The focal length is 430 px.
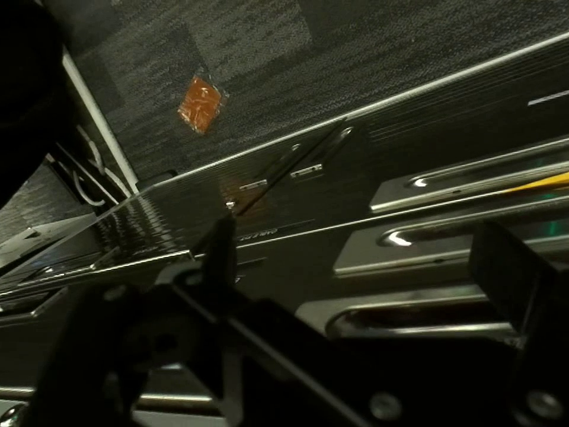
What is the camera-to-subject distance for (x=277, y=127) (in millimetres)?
1228

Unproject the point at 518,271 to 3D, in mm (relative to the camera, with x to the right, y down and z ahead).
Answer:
(70, 18, 133)

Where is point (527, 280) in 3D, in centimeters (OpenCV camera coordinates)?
(7.1, 2.0, 12.9)

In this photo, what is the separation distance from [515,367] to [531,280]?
6.0 cm

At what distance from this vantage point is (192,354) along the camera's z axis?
115mm

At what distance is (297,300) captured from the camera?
25.9 cm

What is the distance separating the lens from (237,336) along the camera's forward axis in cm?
9.0

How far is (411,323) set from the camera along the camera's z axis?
0.206 metres

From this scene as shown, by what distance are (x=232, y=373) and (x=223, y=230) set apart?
0.056 metres

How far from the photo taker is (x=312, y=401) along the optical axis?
75 millimetres

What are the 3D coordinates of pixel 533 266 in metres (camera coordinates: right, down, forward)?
(0.072, 0.015, 0.128)

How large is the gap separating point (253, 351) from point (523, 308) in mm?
88

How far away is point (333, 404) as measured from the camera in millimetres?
71

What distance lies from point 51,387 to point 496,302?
13.1cm

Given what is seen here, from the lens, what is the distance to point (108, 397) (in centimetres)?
7.6

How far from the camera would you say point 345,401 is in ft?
0.226
